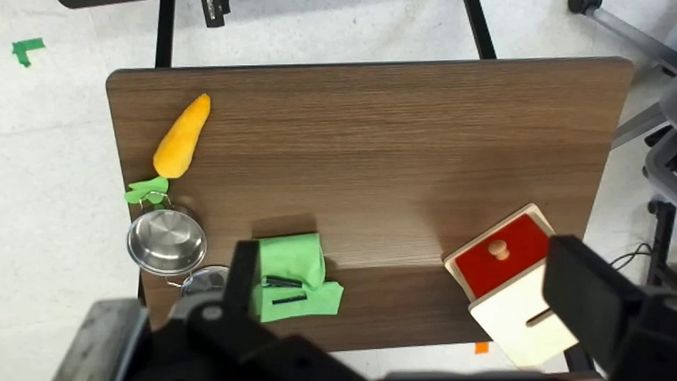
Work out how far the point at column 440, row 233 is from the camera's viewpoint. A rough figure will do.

~74 cm

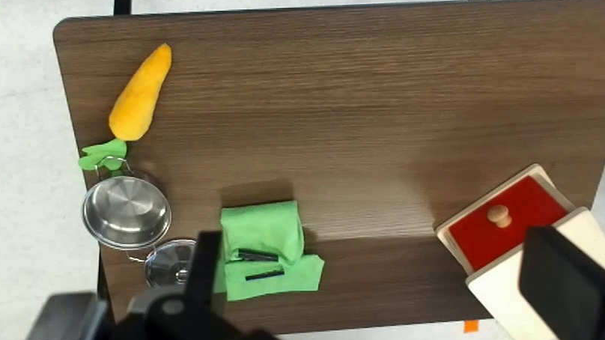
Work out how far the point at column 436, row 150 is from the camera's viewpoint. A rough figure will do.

~66 cm

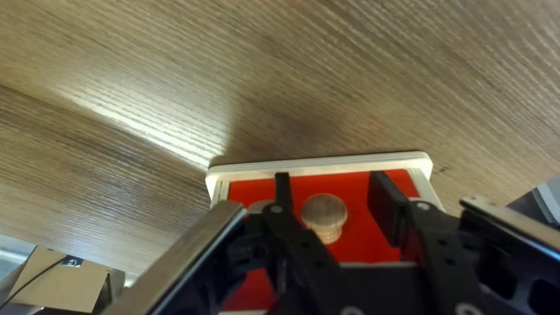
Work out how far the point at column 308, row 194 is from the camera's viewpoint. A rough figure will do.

~20 cm

